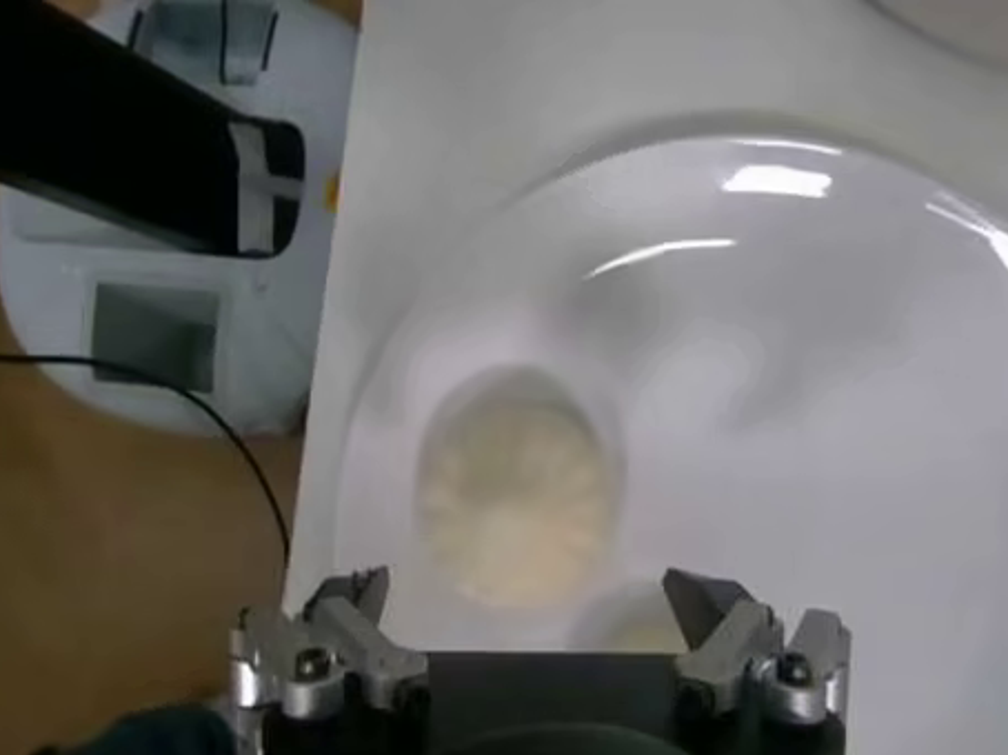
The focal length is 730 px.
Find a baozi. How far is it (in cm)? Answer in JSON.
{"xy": [520, 494], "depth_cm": 31.1}
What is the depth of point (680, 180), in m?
0.30
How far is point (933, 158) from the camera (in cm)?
30.8
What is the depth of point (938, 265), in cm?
28.8
